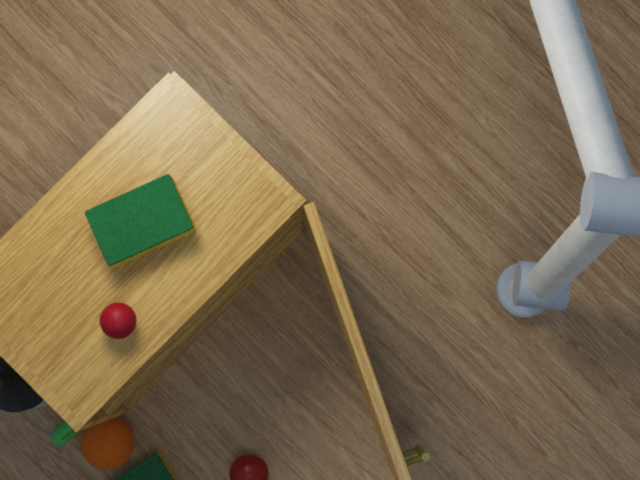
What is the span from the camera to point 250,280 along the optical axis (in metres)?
1.685

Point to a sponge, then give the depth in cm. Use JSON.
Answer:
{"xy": [140, 221], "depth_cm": 134.4}

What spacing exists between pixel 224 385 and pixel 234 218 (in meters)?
0.388

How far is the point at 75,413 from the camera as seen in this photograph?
136.2cm

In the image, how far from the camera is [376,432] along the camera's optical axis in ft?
5.510

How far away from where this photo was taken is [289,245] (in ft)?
5.570

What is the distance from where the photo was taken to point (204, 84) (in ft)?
5.654

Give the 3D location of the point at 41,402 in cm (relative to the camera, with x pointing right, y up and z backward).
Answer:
(-37.1, -21.6, -153.5)

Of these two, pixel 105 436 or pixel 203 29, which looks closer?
pixel 105 436

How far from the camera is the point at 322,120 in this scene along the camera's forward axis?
171.9 centimetres

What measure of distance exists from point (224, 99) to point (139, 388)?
0.444 m

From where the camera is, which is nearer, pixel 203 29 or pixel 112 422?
pixel 112 422

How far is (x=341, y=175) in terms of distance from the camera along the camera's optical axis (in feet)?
5.615

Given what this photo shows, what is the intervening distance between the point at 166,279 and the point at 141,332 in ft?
0.228

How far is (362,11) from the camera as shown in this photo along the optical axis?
5.685ft

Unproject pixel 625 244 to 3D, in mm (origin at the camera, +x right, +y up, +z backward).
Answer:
(451, -7, -1702)

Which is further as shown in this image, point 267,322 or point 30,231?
point 267,322

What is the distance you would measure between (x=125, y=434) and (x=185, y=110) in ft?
1.645
